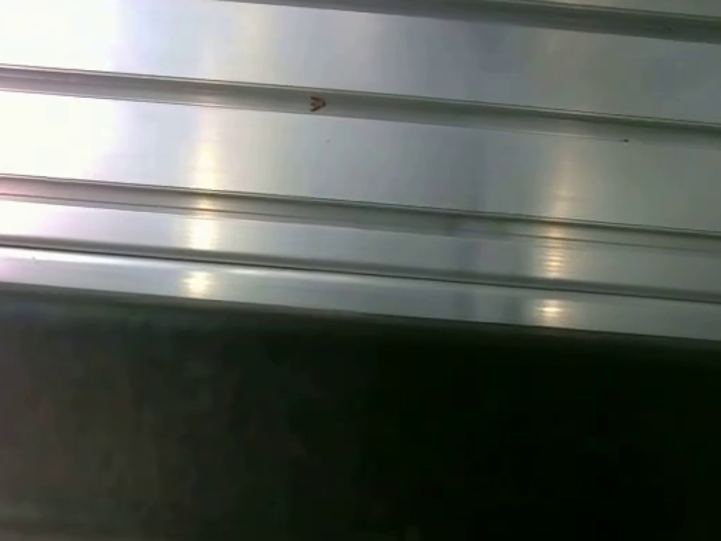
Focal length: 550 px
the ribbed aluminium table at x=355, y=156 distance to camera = 201 mm
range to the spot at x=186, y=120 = 199 mm
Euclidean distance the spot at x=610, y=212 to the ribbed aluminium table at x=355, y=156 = 95 mm
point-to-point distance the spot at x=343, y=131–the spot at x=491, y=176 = 57 mm
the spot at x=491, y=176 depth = 200 mm
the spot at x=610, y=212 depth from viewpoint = 199 mm
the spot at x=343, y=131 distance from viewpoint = 201 mm
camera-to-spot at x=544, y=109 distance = 202 mm
